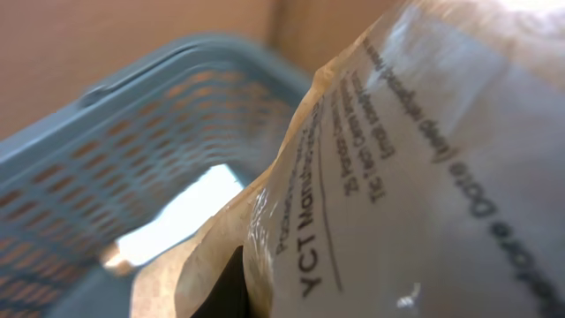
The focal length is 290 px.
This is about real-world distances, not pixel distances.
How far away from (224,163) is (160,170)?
0.385 feet

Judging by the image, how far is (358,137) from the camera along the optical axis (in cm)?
7.2

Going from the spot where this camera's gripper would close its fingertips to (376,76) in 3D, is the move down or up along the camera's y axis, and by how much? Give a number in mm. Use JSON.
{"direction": "up", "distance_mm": 57}

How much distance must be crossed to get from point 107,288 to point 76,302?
0.038 m

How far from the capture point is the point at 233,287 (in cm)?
6.7

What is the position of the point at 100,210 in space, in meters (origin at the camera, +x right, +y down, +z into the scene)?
(-0.226, 0.062, 0.350)

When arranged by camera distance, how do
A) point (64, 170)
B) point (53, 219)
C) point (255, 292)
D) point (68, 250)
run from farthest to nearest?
point (68, 250) > point (53, 219) > point (64, 170) > point (255, 292)

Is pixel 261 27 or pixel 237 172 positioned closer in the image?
pixel 237 172

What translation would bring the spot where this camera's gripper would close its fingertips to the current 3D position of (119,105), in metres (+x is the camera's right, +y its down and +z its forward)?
(-0.162, -0.088, 0.187)

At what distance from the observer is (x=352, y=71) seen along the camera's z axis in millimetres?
89

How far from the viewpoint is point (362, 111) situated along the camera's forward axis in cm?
7.6

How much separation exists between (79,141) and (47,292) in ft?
0.739

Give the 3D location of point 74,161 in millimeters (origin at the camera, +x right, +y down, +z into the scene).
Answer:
(-208, 1, 283)

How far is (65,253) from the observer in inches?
13.66

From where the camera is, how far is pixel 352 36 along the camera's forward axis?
1.873ft

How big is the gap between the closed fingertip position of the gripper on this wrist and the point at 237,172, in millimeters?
399

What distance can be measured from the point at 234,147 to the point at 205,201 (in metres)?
0.099

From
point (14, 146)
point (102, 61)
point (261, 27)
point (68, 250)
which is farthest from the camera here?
point (261, 27)

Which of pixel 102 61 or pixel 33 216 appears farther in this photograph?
pixel 102 61

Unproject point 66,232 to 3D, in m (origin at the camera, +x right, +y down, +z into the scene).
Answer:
(-0.254, 0.085, 0.331)

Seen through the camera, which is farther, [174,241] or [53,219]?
[174,241]

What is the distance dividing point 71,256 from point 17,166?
0.166 metres

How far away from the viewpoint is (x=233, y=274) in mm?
72

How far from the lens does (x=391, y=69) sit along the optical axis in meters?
0.077

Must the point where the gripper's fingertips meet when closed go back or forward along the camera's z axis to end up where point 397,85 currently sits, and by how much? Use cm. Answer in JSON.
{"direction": "back", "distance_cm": 2.2}

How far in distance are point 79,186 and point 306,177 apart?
0.323 metres

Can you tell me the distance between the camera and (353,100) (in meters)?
0.081
